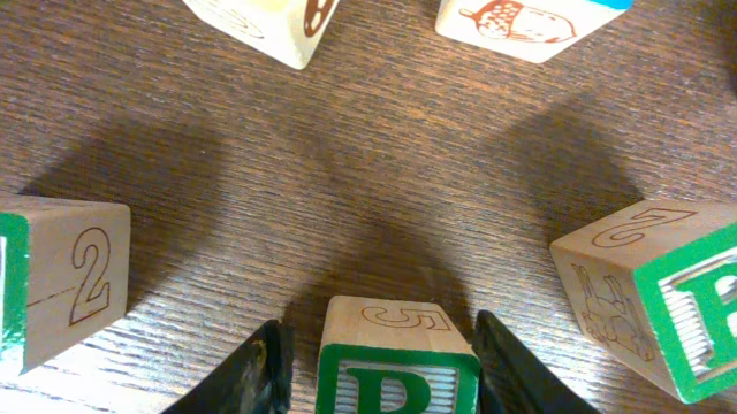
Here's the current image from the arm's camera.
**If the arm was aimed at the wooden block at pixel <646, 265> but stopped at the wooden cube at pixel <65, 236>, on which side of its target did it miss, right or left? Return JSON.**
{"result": "left"}

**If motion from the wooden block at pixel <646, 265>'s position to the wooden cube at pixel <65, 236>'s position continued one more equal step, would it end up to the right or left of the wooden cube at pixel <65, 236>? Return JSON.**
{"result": "left"}

